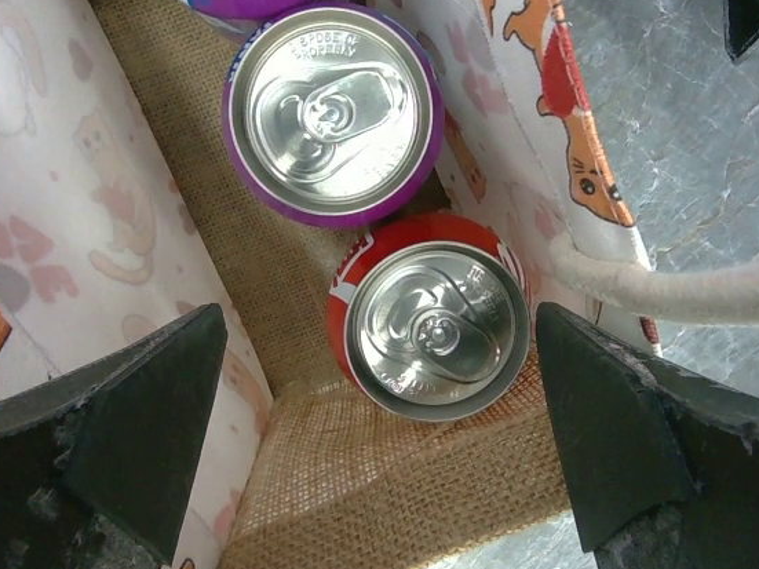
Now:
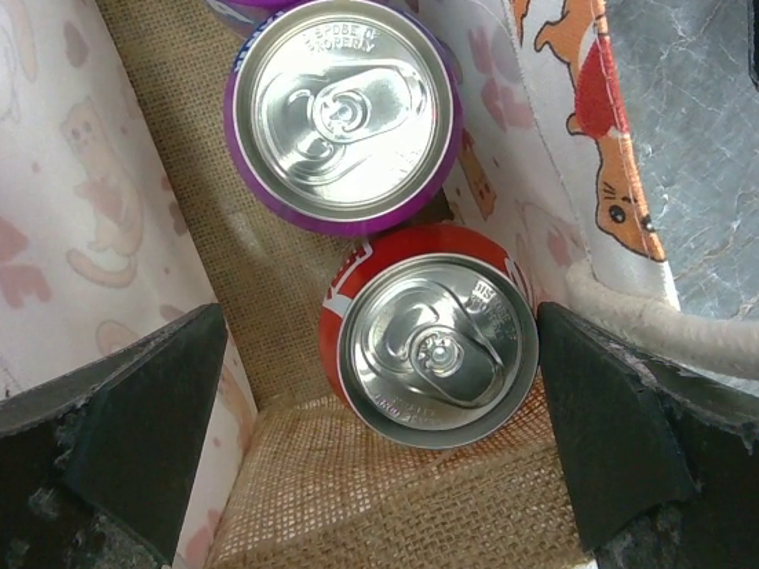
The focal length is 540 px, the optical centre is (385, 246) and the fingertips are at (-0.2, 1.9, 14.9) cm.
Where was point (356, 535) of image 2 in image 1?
[364, 502]
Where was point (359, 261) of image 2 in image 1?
[362, 250]
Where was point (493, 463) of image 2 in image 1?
[489, 431]
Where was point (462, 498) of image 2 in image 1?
[460, 462]
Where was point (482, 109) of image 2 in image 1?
[465, 98]
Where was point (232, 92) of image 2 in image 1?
[227, 101]
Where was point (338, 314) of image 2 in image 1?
[344, 301]
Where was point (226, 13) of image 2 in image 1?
[219, 25]
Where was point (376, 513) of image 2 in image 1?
[382, 481]
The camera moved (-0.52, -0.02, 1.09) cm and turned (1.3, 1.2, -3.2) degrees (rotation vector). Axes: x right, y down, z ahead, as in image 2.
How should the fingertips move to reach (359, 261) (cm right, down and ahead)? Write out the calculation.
In image 1: (362, 250)
Lens distortion: small
With the camera's turn undone = (362, 250) rotated by (-1.3, -1.2, 3.2) degrees = (350, 261)
Shift in x = 350 − 359 = -9 px, too small to triangulate
Estimated depth ≈ 14.8 cm
Right of the camera = (x − centre x) × depth ÷ focal length = (359 − 385) × 14.8 ÷ 540 = -0.7 cm
Down from the camera = (y − centre y) × depth ÷ focal length = (261 − 246) × 14.8 ÷ 540 = 0.4 cm
From the fingertips = (right, down, depth) − fingertips = (-0.7, 0.4, 14.8) − (-0.2, 1.9, 14.9) = (-0.5, -1.5, -0.1) cm
Between the fingers? maybe
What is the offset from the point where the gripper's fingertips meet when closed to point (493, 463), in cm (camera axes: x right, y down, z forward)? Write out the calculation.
In image 1: (489, 431)
Lens distortion: small
With the camera's turn undone = (489, 431) rotated by (-1.3, -1.2, 3.2) degrees = (467, 449)
Shift in x = 467 − 493 = -26 px
Pixels from centre = 467 − 385 = 82 px
Depth = (focal length × move right − pixels from centre × move ahead) ÷ shift = (540 × (-0.52) − 82 × 1.09) ÷ (-26) = (-280.8 − 89.38) ÷ (-26) = -370.18 ÷ (-26) = 14.2 cm
Right of the camera = (x − centre x) × depth ÷ focal length = (493 − 385) × 14.2 ÷ 540 = 2.8 cm
Down from the camera = (y − centre y) × depth ÷ focal length = (463 − 246) × 14.2 ÷ 540 = 5.7 cm
From the fingertips = (right, down, depth) − fingertips = (2.8, 5.7, 14.2) − (-0.2, 1.9, 14.9) = (3.0, 3.8, -0.7) cm
Between the fingers? no
